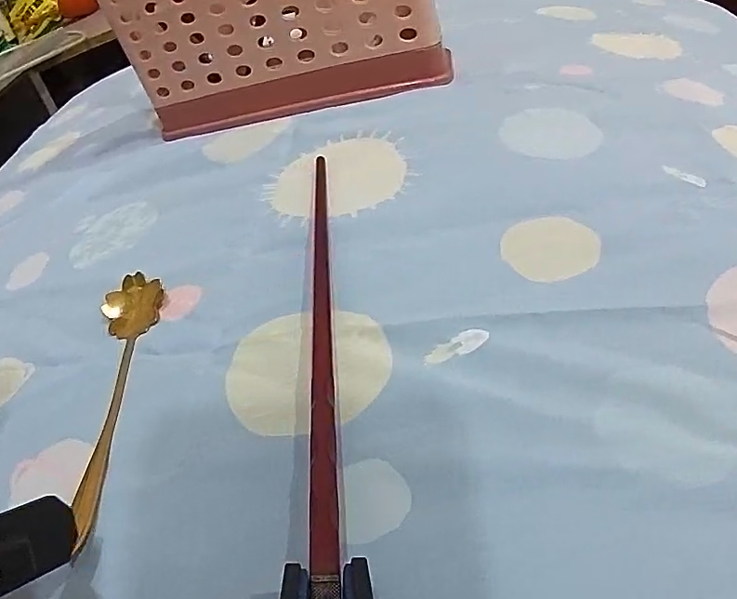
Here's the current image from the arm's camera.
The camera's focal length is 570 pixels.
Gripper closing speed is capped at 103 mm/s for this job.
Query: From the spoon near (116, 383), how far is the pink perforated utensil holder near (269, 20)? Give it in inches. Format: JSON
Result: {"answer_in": 8.5}
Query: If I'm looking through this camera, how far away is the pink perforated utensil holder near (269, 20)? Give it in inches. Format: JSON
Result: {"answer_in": 11.5}
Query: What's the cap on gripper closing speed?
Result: 103 mm/s
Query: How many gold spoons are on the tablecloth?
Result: Just one
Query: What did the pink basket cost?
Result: Can't tell from the photo
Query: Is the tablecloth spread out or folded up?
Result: It's spread out over the table, with a few creases.
